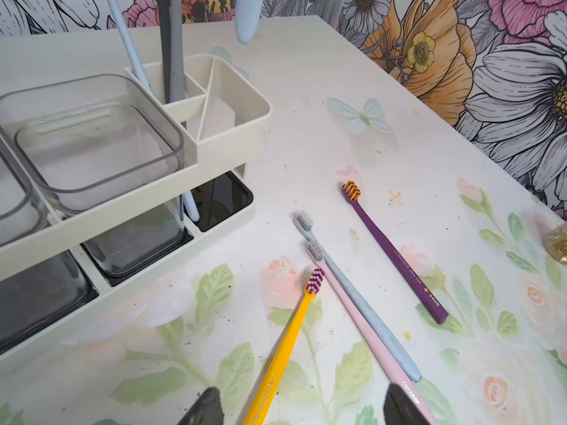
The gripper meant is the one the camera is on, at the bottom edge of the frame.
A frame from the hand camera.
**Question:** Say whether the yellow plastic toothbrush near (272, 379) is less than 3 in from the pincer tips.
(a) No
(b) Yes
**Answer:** (a)

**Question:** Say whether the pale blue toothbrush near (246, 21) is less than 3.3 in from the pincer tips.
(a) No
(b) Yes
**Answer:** (a)

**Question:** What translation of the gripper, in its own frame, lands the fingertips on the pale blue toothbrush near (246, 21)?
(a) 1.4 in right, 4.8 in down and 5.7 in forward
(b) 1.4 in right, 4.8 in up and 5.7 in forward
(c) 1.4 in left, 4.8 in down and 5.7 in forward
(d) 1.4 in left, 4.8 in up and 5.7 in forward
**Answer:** (d)

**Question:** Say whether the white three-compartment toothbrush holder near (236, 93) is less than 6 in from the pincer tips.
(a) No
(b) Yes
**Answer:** (a)

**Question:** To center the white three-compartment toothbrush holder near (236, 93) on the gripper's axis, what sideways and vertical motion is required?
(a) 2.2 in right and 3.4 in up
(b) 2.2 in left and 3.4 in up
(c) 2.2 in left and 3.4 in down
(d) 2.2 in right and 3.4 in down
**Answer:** (b)

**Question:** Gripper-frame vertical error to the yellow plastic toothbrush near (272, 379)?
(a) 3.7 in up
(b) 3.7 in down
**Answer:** (b)

